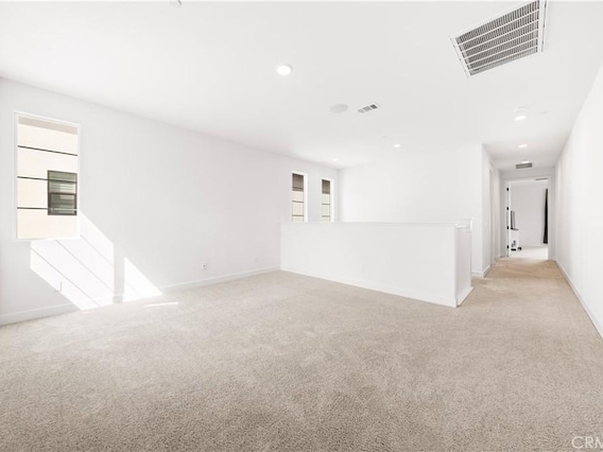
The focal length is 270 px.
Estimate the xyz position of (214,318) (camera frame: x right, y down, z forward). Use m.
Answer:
(-1.00, 1.07, 3.07)

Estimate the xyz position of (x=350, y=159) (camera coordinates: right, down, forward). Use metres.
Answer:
(1.21, -1.66, 6.83)

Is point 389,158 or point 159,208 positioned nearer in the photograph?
point 159,208

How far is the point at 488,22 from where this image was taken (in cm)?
215

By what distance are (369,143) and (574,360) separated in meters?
4.32

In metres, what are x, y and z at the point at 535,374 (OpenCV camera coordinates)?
(1.67, 1.07, 2.01)

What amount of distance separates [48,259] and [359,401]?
3.72 metres

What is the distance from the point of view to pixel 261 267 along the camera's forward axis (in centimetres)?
573

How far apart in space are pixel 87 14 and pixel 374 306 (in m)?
3.99

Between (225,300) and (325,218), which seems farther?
(325,218)

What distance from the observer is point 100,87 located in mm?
3061

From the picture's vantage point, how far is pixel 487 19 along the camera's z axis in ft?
6.93

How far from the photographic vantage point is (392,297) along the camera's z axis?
3.95 m

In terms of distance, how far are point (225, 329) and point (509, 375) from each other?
7.86 feet

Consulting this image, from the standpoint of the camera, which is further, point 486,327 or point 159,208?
point 159,208

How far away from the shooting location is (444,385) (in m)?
1.84

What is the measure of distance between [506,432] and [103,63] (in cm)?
419

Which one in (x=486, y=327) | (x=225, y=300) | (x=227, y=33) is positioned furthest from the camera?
(x=225, y=300)

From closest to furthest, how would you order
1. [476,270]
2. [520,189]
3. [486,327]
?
1. [486,327]
2. [476,270]
3. [520,189]

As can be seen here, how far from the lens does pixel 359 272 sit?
4.64 metres

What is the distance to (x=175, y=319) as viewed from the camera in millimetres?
3044

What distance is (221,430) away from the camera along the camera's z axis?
4.67 ft

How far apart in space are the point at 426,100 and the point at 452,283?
7.80ft
